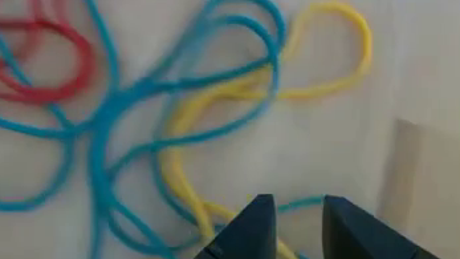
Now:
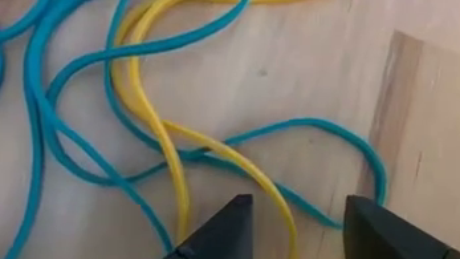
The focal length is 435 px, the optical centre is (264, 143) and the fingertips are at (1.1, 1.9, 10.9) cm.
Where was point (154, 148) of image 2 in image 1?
[192, 222]
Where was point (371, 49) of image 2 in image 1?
[376, 135]
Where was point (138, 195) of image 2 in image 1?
out of view
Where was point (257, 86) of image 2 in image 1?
[280, 170]
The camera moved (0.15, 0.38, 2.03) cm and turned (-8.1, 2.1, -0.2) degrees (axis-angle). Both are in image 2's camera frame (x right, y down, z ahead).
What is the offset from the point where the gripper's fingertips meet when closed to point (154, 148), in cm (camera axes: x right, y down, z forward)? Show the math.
Same point in image 1: (192, 222)
Lens distortion: small
Corrected for the turn = (192, 222) rotated by (8.1, -2.1, 0.2) degrees = (177, 160)
Parallax in x = 177 − 154 = 23 px
Pixels from centre = 177 − 264 = -87 px
Depth = (focal length × move right − pixels from centre × move ahead) / parallax = (435 × 0.15 − (-87) × 2.03) / 23 = (65.25 − (-176.61)) / 23 = 241.86 / 23 = 10.5 cm
Right of the camera = (x − centre x) × depth / focal length = (154 − 264) × 10.5 / 435 = -2.7 cm
Down from the camera = (y − centre y) × depth / focal length = (148 − 143) × 10.5 / 435 = 0.1 cm
From the fingertips = (right, down, depth) − fingertips = (-2.7, 0.1, 10.5) − (1.1, 1.9, 10.9) = (-3.8, -1.8, -0.4) cm
If I closed now, would that point be between the fingertips? maybe
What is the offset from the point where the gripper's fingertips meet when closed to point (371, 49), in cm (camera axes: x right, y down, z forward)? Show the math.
Same point in image 1: (376, 135)
Lens distortion: small
Corrected for the turn = (376, 135) rotated by (8.1, -2.1, 0.2) degrees = (361, 74)
Parallax in y = 74 − 49 = 25 px
Pixels from centre = 74 − 143 = -69 px
Depth = (focal length × move down − pixels from centre × move ahead) / parallax = (435 × 0.38 − (-69) × 2.03) / 25 = (165.3 − (-140.07)) / 25 = 305.37 / 25 = 12.2 cm
Right of the camera = (x − centre x) × depth / focal length = (371 − 264) × 12.2 / 435 = 3.0 cm
Down from the camera = (y − centre y) × depth / focal length = (49 − 143) × 12.2 / 435 = -2.6 cm
From the fingertips = (right, down, depth) − fingertips = (3.0, -2.6, 12.2) − (1.1, 1.9, 10.9) = (1.9, -4.5, 1.3) cm
If I closed now, would that point be between the fingertips? no
